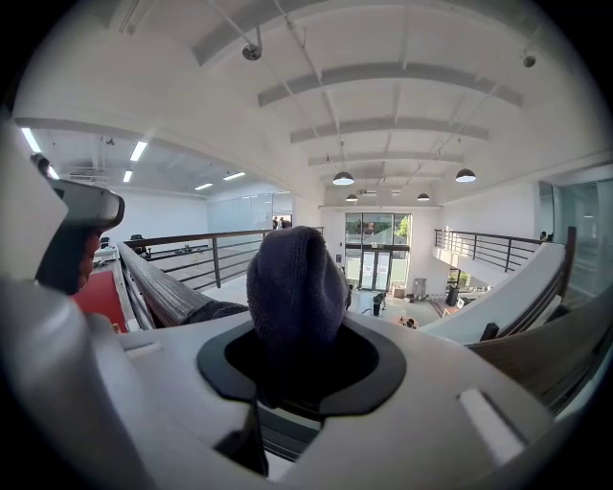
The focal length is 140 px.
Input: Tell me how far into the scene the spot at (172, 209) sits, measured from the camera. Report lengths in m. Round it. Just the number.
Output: 3.87
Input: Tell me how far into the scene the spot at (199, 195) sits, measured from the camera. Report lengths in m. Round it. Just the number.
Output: 4.74
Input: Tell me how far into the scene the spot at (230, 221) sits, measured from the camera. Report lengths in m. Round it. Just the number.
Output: 4.63
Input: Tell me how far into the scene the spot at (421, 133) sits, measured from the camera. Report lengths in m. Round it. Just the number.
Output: 2.00
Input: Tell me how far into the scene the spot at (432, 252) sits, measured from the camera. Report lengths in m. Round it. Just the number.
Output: 4.40
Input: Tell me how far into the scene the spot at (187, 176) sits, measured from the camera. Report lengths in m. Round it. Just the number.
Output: 3.77
